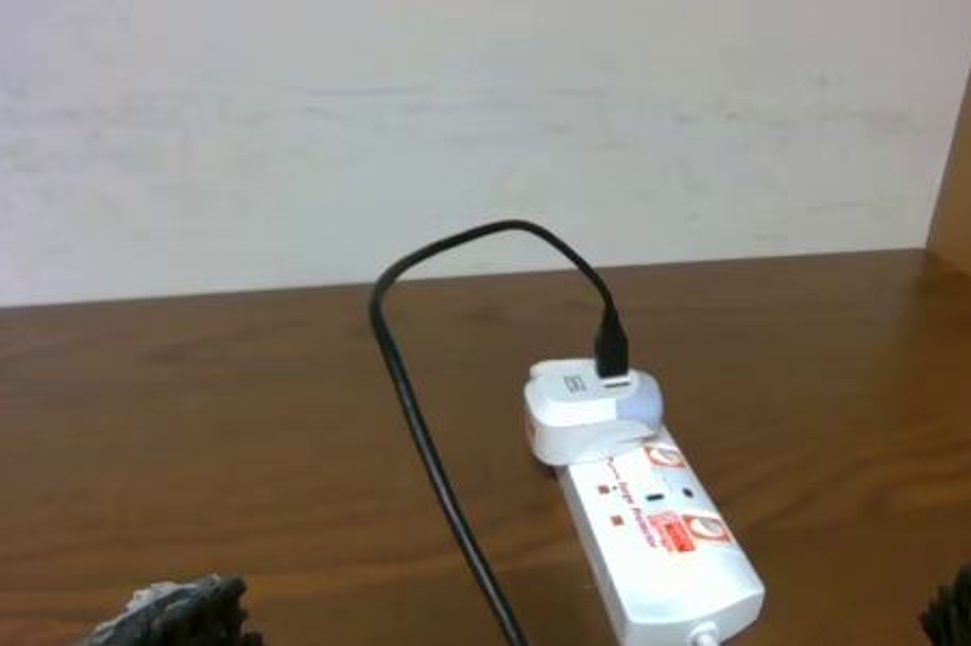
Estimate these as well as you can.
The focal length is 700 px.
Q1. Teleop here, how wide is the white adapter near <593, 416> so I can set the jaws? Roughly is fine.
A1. 7 cm

